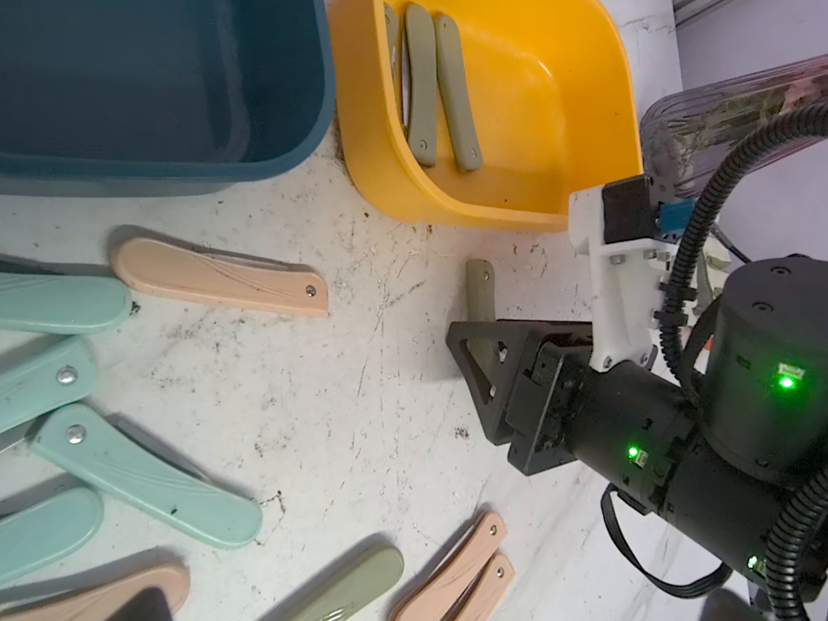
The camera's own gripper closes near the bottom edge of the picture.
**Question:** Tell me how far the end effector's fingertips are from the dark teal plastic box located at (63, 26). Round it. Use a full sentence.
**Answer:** Measured at the fingertips, my distance to the dark teal plastic box is 26 centimetres.

